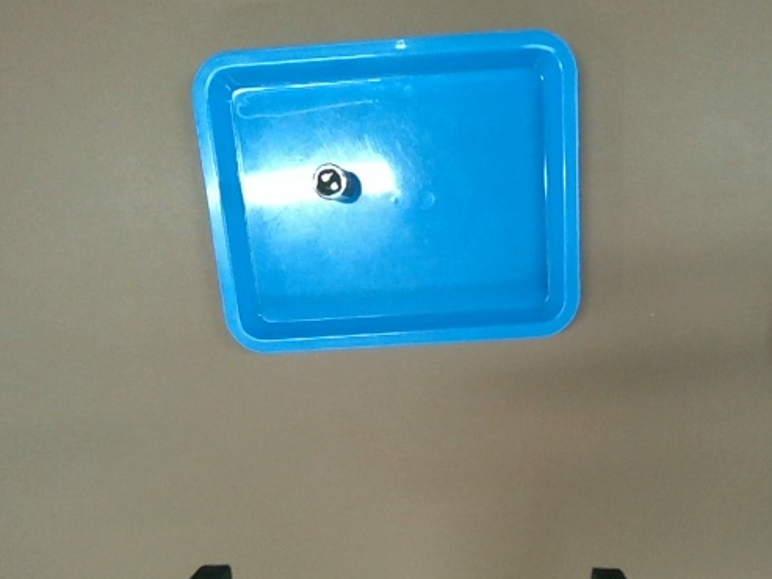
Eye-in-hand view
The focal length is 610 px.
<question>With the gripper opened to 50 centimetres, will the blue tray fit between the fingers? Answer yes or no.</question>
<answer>Yes</answer>
